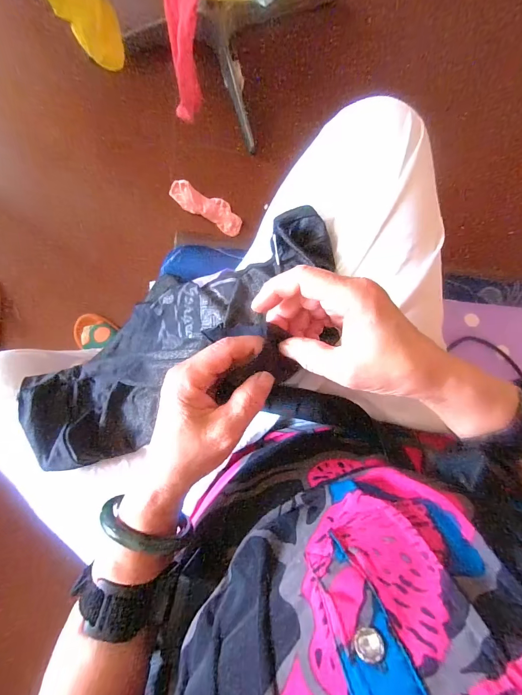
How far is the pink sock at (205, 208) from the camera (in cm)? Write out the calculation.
Opposite edges: (170, 185), (241, 228)
Actual span: about 21.5 cm
Span in the image = sqrt((241 - 170)^2 + (228 - 185)^2) = 83 px
Focal length: about 340 px
Distance from the camera = focal length * actual span / span in the image = 340 * 21.5 / 83 = 88.1 cm
